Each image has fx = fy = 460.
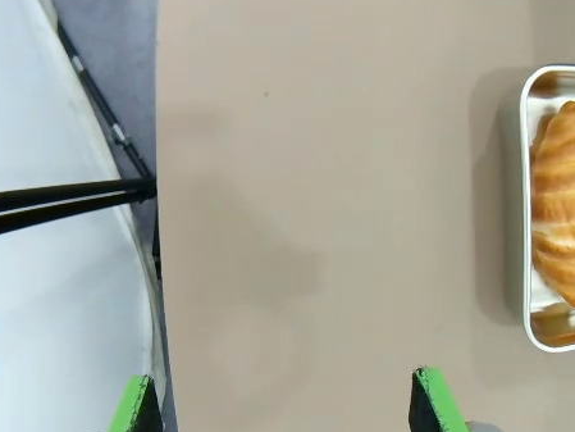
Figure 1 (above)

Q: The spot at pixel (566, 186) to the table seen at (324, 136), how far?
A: 6.5 inches
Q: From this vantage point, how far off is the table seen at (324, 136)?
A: 12.2 inches
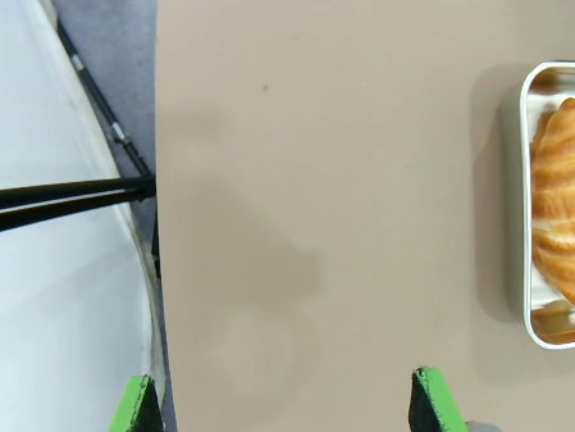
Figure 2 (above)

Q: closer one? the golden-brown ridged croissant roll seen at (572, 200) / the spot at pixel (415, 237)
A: the golden-brown ridged croissant roll seen at (572, 200)
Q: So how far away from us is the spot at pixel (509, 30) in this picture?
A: 11.6 inches
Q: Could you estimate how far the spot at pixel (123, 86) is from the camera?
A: 45.2 inches
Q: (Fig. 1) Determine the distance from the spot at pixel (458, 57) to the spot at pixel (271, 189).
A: 6.4 inches
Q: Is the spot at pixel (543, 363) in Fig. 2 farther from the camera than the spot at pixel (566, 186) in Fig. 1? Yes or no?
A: yes
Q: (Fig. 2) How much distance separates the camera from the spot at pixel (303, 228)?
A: 12.4 inches
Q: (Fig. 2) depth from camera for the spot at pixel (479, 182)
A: 12.1 inches
